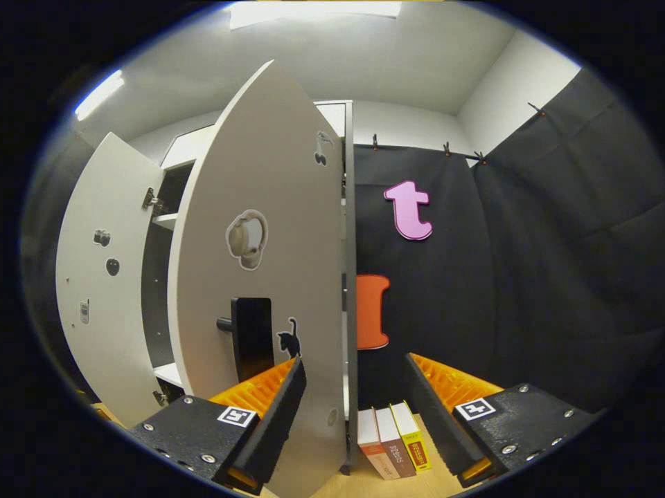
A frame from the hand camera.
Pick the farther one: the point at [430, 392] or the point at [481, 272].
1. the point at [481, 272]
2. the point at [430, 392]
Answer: 1
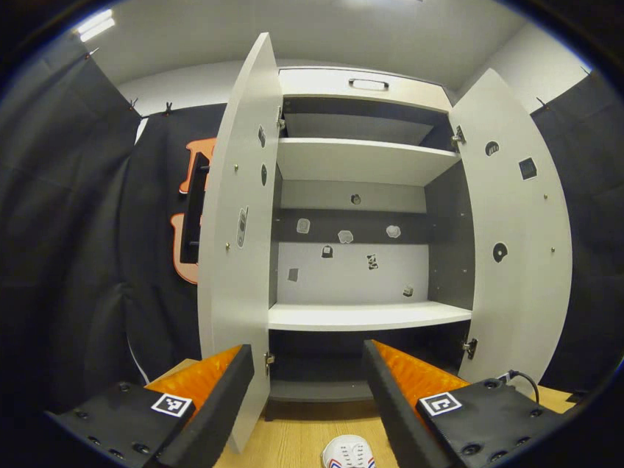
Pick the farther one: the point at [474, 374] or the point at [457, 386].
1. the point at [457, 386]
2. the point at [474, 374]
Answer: 2
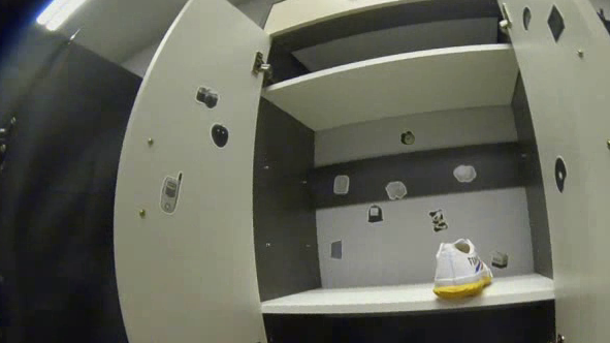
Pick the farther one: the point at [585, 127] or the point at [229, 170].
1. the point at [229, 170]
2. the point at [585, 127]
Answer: 1
